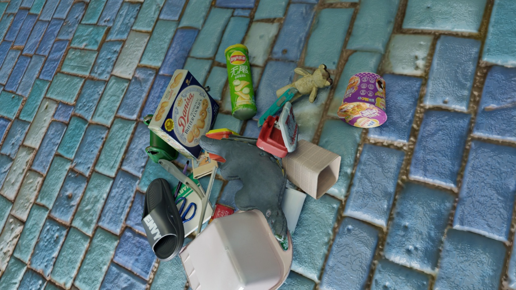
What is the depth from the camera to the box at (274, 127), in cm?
87.9
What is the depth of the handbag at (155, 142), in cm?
108.8
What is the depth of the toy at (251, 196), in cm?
86.7
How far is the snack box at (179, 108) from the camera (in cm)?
101.0
